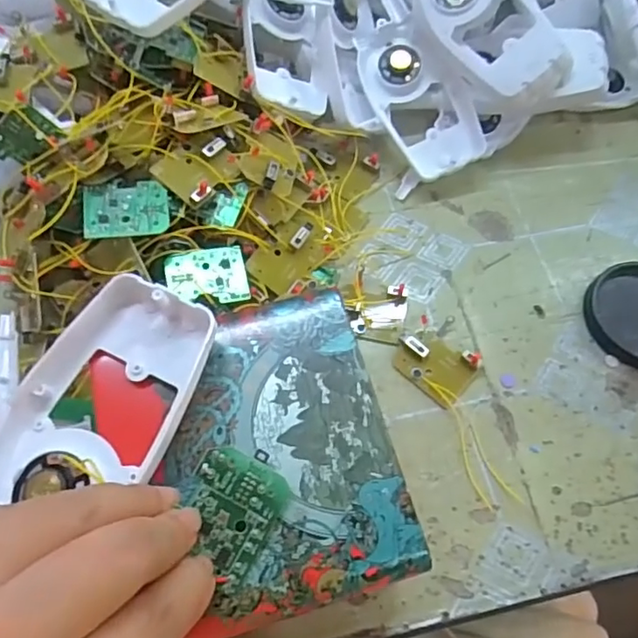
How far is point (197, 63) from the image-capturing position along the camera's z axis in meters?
0.34

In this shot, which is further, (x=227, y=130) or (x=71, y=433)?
(x=227, y=130)

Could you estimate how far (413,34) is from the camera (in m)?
0.39

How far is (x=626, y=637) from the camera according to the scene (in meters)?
0.86

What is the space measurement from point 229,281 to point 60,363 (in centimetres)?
11.2

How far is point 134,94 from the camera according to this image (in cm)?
33.0

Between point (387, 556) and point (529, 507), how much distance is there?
12.9cm

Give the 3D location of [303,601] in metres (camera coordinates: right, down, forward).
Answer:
(-0.005, 0.096, 0.194)

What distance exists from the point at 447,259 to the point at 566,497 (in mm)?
154

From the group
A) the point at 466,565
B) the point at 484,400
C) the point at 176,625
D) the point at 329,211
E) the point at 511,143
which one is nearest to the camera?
the point at 176,625

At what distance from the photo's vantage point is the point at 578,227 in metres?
0.38

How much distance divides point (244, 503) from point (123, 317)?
0.09 meters

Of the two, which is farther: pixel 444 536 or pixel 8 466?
pixel 444 536

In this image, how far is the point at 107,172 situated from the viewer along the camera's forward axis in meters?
0.31

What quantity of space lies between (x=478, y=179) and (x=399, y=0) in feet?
0.44

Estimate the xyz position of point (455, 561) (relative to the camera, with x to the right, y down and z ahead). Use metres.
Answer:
(0.068, 0.121, 0.283)

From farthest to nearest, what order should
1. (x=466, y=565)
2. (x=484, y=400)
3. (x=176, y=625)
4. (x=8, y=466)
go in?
(x=484, y=400) > (x=466, y=565) > (x=8, y=466) > (x=176, y=625)

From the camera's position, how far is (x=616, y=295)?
34.9 centimetres

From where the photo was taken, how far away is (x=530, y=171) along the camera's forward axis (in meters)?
0.40

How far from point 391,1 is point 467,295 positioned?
8.33 inches

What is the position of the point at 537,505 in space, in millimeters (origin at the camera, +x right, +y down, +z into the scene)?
(113, 97, 295)

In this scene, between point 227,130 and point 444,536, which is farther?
point 227,130

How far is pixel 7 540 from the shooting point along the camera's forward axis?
0.14 meters
